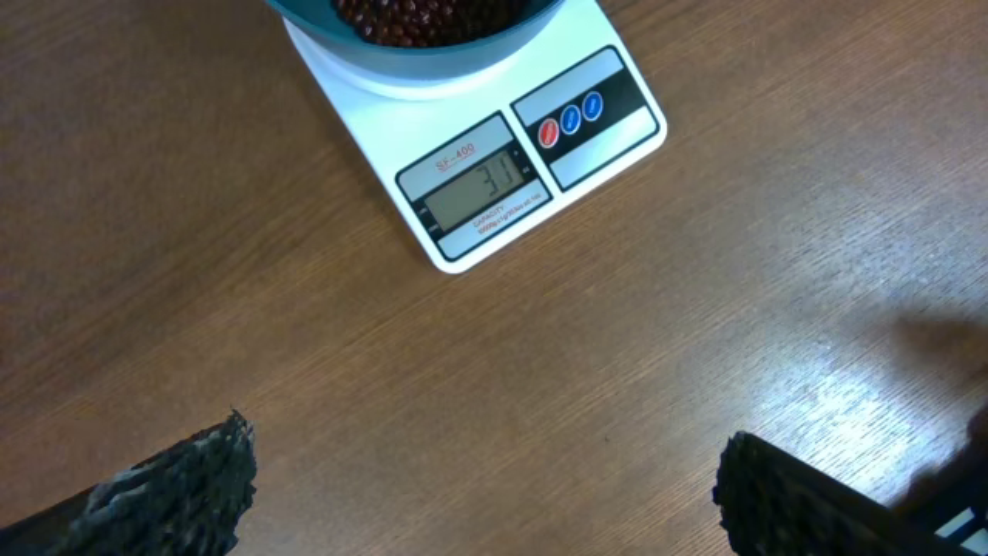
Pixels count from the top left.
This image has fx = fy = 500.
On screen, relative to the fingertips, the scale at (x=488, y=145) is higher.
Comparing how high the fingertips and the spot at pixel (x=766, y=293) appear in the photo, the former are lower.
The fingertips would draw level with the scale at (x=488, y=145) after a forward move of 20 cm.
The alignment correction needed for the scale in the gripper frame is 0 cm left and 2 cm up.
